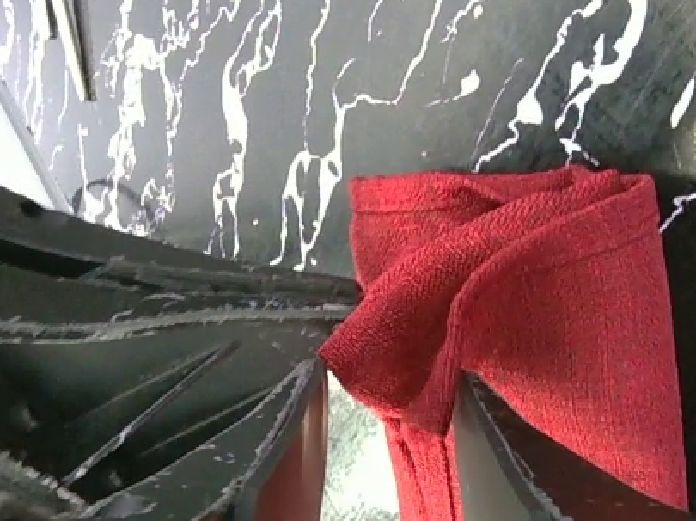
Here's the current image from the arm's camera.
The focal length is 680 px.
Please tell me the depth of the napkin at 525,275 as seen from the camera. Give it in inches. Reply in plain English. Maybe 5.3 in.
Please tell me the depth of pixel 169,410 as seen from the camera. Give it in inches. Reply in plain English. Maybe 6.5 in.
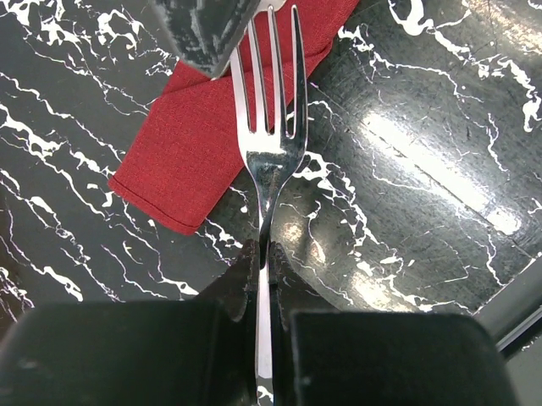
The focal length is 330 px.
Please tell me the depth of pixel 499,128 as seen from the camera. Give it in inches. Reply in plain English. Maybe 9.1 in.
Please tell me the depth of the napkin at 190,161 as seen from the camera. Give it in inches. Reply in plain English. Maybe 10.0 in.
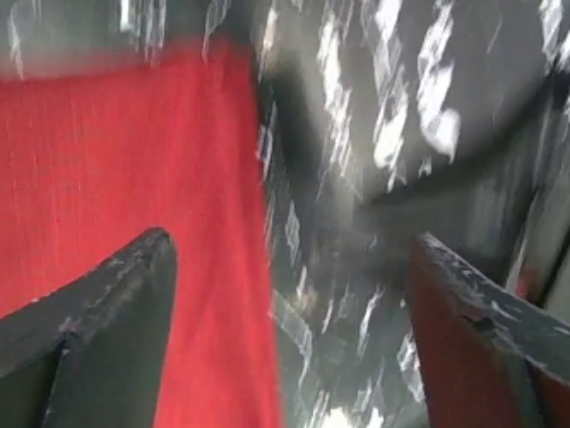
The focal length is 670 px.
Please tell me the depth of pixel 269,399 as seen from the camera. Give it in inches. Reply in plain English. Maybe 14.9 in.
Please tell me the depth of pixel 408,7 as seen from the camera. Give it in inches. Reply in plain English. Maybe 15.2 in.
